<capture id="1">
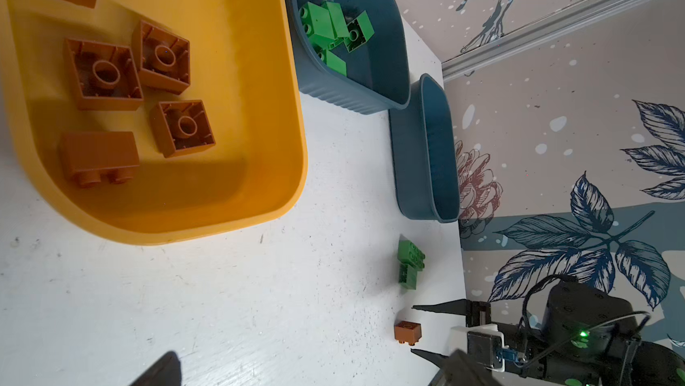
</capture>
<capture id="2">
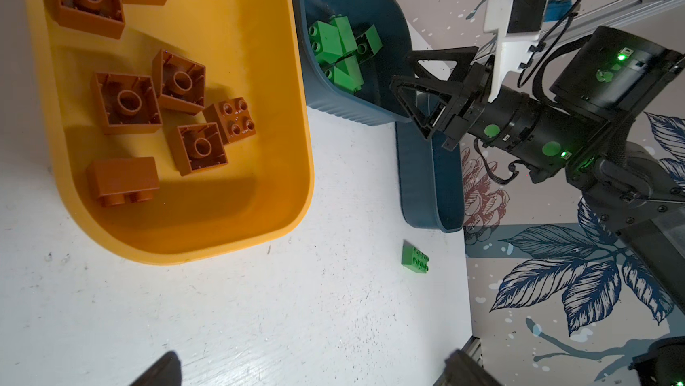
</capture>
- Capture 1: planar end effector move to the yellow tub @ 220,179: 75 millimetres left and 3 millimetres up
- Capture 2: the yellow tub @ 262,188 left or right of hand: Left
